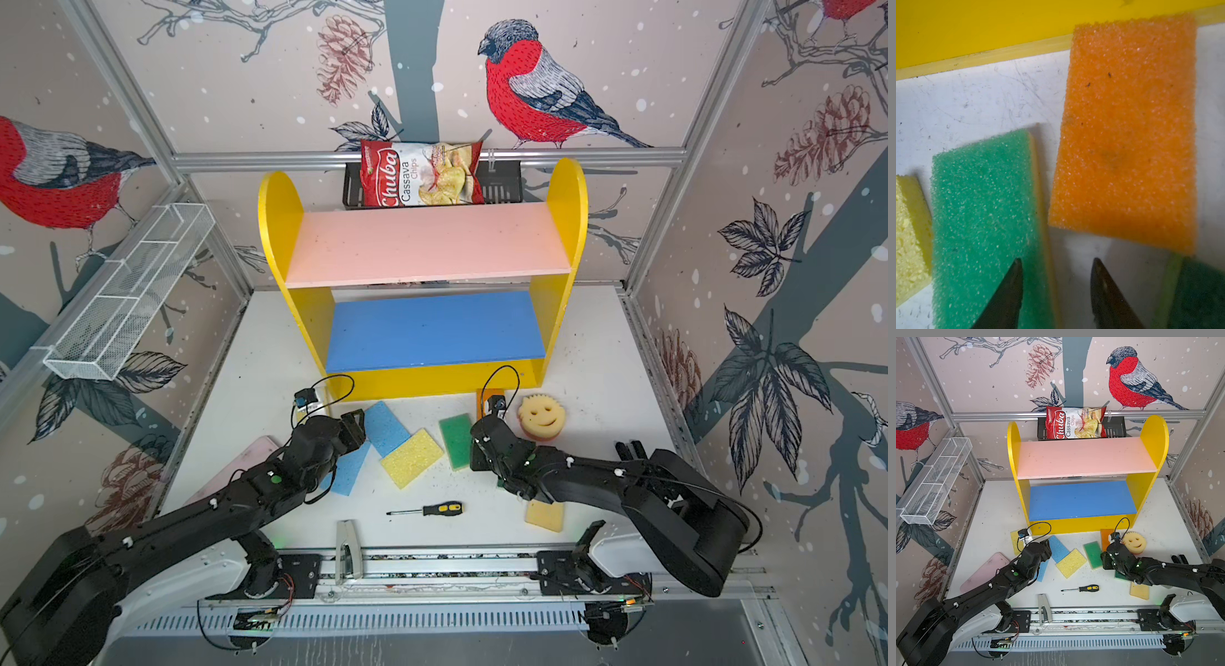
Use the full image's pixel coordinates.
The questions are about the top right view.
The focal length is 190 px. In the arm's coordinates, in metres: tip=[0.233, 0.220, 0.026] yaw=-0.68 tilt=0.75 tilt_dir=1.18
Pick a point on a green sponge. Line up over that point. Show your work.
Green sponge: pixel (983, 199)
Spot straight below the gripper: (1064, 259)
Error right in the picture ~ -0.045 m
Error up in the picture ~ 0.033 m
Picture right, in the arm's axes = (cos(yaw), sin(yaw)) = (cos(-0.68), sin(-0.68)) = (0.778, -0.629)
Picture up, in the arm's axes = (-sin(yaw), cos(yaw)) = (0.629, 0.778)
Move = error right * picture right + error up * picture up = -0.045 * (0.778, -0.629) + 0.033 * (0.629, 0.778) = (-0.014, 0.054) m
Goal = tip + move = (0.233, 0.220) + (-0.014, 0.054) = (0.219, 0.274) m
Length of the move = sqrt((-0.014)**2 + 0.054**2) = 0.056 m
Lined up to begin with (within 0.02 m)? 0.056 >= 0.02, so no
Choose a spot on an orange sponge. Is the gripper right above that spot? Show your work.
Orange sponge: pixel (1125, 137)
Spot straight below the gripper: (1064, 259)
Error right in the picture ~ 0.040 m
Error up in the picture ~ 0.062 m
Picture right, in the arm's axes = (cos(yaw), sin(yaw)) = (cos(-0.68), sin(-0.68)) = (0.778, -0.629)
Picture up, in the arm's axes = (-sin(yaw), cos(yaw)) = (0.629, 0.778)
Move = error right * picture right + error up * picture up = 0.040 * (0.778, -0.629) + 0.062 * (0.629, 0.778) = (0.070, 0.023) m
Goal = tip + move = (0.233, 0.220) + (0.070, 0.023) = (0.303, 0.243) m
Length of the move = sqrt(0.070**2 + 0.023**2) = 0.074 m
Lined up (within 0.02 m)? 0.074 >= 0.02, so no
